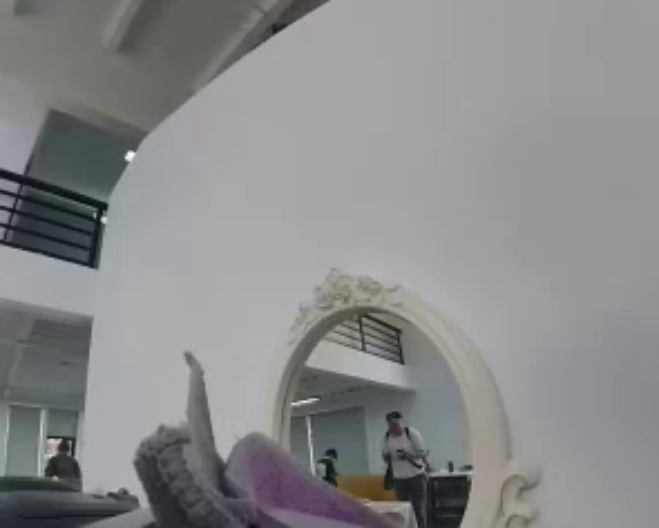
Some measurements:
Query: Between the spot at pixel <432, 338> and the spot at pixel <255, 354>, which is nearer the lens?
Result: the spot at pixel <432, 338>
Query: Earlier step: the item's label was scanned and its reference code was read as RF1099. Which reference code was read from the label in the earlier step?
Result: RF1099
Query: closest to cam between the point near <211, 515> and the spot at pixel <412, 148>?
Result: the point near <211, 515>
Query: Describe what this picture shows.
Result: A mirror in an ornate cream frame stands by a large pale wall, reflecting a person in a cap, with fuzzy grey and purple material in front of it and a black-railed balcony to the left.
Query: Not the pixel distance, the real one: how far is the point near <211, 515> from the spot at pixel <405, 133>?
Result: roughly 836 mm
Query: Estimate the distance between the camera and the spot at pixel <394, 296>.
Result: roughly 673 mm
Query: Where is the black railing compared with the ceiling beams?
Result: The black railing is below the ceiling beams.
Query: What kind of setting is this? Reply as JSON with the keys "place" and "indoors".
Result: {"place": "large room with an upper level", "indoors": true}
